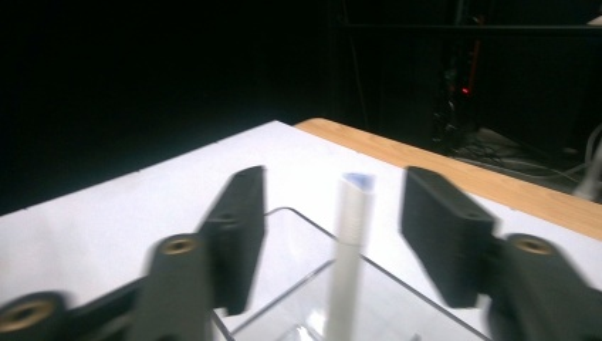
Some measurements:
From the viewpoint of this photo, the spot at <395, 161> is 45.2 cm away.
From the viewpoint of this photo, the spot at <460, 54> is 178.7 cm away.
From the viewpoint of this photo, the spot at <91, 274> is 27.5 cm away.
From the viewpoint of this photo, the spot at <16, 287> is 26.6 cm away.
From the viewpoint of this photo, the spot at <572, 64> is 133.2 cm away.
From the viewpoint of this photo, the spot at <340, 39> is 129.4 cm away.
